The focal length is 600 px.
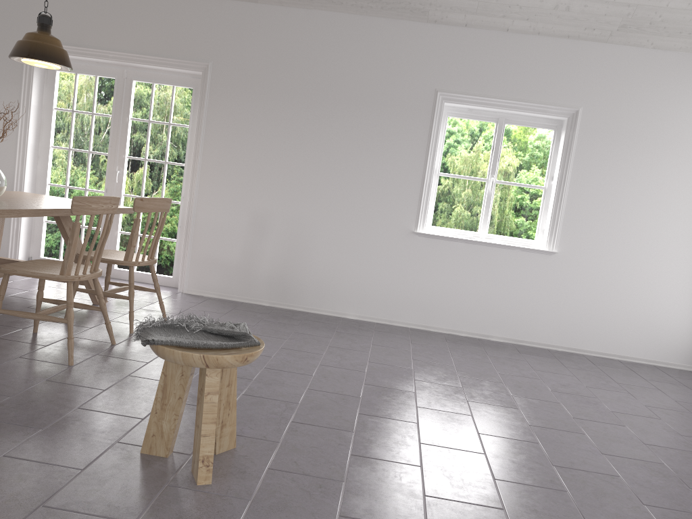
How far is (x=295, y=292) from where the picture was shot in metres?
5.44

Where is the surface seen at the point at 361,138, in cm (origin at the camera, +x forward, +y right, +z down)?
(526, 14, -107)

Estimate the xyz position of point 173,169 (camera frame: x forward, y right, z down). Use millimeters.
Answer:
(5650, -1628, -851)

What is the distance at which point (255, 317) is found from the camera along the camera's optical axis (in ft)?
16.2

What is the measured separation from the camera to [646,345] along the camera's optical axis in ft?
17.1

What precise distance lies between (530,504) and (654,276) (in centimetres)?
352

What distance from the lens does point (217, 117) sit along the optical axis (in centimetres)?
535

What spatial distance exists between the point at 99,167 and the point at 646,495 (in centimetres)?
517

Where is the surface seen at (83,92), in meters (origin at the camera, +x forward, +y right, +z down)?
(5.66, -2.48, -1.57)

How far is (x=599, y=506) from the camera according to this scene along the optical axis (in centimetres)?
238

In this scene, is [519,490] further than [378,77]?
No

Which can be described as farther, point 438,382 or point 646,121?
point 646,121

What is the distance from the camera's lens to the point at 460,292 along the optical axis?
5.31m

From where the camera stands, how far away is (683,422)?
144 inches

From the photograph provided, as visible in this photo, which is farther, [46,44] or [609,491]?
[46,44]

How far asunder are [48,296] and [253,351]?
3164mm

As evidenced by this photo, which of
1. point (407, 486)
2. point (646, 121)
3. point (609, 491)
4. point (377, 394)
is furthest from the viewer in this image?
point (646, 121)

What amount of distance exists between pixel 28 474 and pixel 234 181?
365 centimetres

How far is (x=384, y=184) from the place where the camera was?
528 centimetres

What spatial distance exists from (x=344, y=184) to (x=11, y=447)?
3607mm

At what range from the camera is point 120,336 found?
3.82m

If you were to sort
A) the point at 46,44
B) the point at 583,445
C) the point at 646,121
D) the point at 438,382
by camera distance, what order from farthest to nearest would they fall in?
the point at 646,121 > the point at 46,44 > the point at 438,382 > the point at 583,445

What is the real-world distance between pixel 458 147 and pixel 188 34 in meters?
2.61
